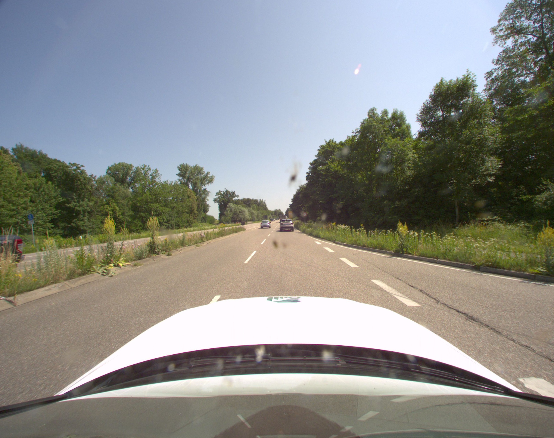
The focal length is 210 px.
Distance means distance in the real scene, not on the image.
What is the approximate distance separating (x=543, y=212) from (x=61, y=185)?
92389 millimetres

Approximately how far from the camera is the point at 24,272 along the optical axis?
4.39 m

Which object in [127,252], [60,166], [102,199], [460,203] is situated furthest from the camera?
[102,199]

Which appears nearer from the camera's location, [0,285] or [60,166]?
[0,285]

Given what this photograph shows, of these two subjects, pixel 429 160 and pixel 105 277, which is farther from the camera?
pixel 429 160

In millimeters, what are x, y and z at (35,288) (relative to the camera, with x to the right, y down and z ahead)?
(-5174, 1464, 4368)

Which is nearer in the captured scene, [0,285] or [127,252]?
[0,285]

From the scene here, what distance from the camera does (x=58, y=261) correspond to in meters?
5.00

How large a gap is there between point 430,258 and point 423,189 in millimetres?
11260

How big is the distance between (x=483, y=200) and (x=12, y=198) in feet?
213

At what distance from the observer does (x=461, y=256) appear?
6.55 metres

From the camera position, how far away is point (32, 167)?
4955 centimetres

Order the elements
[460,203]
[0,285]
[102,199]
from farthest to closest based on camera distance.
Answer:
[102,199] > [460,203] > [0,285]

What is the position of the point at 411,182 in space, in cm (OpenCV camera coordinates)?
(1088, -291, 1726)

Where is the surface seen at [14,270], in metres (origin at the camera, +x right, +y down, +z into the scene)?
(-5.43, 1.05, 4.23)

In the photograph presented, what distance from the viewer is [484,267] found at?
5.97m

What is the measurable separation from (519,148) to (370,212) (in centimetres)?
1193

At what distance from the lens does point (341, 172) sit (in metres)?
27.9

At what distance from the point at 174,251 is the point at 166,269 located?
3267mm

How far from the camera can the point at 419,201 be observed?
55.1 ft

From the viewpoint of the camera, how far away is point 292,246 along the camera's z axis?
12.0 m

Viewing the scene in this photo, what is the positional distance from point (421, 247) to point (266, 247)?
7.21 meters

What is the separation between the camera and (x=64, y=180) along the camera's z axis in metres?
53.0
